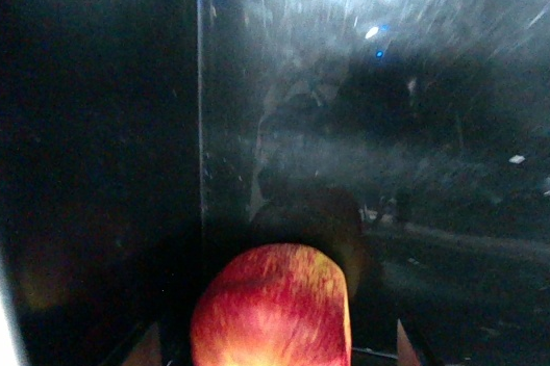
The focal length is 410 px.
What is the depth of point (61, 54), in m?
0.108
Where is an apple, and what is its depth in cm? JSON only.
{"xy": [271, 333], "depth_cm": 14.9}
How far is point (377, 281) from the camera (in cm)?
19.7
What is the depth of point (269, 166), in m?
0.184
